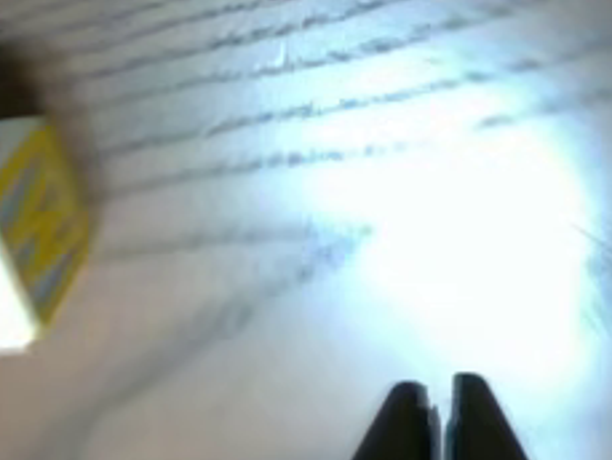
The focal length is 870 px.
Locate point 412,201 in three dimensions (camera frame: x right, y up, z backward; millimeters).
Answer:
(21, 6, -167)

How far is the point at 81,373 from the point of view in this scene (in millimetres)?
204

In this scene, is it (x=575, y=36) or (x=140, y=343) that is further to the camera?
(x=140, y=343)

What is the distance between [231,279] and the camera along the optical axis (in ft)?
0.603

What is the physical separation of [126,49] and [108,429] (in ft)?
0.315

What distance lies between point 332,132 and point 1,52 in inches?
2.42

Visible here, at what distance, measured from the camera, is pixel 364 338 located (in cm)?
18.8

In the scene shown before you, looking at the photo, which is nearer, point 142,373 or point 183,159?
point 183,159

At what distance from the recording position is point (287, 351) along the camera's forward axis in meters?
0.193

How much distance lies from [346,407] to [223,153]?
67 millimetres

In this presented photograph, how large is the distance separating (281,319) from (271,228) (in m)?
0.023

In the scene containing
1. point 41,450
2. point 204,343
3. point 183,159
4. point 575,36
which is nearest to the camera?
point 575,36

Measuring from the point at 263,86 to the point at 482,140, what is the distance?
0.136ft

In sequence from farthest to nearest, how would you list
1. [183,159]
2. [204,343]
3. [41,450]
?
1. [41,450]
2. [204,343]
3. [183,159]

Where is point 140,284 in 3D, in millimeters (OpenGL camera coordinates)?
(-33, -11, -188)

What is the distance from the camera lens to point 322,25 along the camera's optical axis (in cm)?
15.0

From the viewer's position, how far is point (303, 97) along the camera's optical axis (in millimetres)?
159

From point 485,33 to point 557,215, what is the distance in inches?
1.58

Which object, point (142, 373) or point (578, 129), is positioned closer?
point (578, 129)

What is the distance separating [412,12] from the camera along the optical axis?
14.6 cm

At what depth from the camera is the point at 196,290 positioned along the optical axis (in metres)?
0.187

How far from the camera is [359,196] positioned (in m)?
0.168

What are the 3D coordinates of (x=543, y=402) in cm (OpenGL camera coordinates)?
(5.3, -3.8, -19.0)
